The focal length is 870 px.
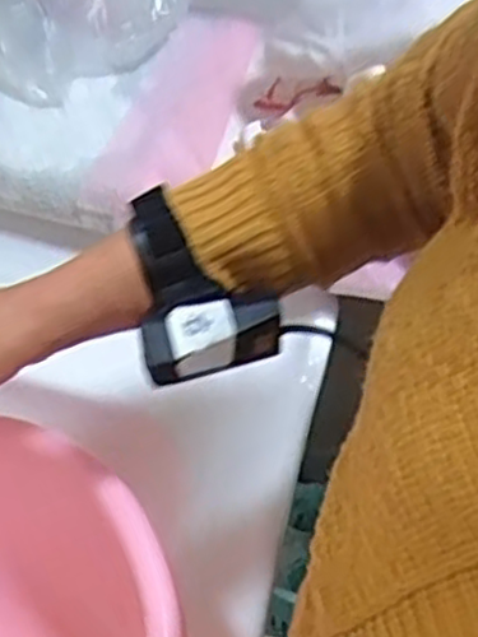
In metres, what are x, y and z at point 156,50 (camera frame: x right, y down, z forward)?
(-0.072, -0.224, 0.752)

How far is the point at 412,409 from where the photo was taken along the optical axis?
0.873 ft

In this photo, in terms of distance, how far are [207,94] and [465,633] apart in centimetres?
57.8

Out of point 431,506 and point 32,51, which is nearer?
point 431,506

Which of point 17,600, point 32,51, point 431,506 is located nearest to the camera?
point 431,506

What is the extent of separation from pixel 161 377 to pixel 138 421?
0.21 meters

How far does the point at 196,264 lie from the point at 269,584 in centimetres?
22.9

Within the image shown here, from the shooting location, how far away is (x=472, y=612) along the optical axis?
0.23 meters

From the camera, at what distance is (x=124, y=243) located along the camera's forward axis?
43.6cm

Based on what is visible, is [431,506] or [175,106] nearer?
[431,506]

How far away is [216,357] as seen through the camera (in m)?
0.41

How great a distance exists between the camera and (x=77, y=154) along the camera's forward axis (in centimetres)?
67.4

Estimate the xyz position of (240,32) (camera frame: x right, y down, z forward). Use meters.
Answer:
(-0.002, -0.245, 0.782)

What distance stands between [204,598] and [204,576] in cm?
1.6

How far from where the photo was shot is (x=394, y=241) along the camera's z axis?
1.453 ft

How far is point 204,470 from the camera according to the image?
1.981 ft

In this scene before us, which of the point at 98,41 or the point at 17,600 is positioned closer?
the point at 17,600

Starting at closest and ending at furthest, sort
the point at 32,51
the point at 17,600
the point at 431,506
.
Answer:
1. the point at 431,506
2. the point at 17,600
3. the point at 32,51

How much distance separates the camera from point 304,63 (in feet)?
2.18

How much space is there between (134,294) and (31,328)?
5.4 cm

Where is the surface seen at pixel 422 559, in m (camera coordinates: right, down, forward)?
(0.051, 0.069, 0.249)

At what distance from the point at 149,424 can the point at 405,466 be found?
14.60 inches

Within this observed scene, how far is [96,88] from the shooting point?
71.8cm
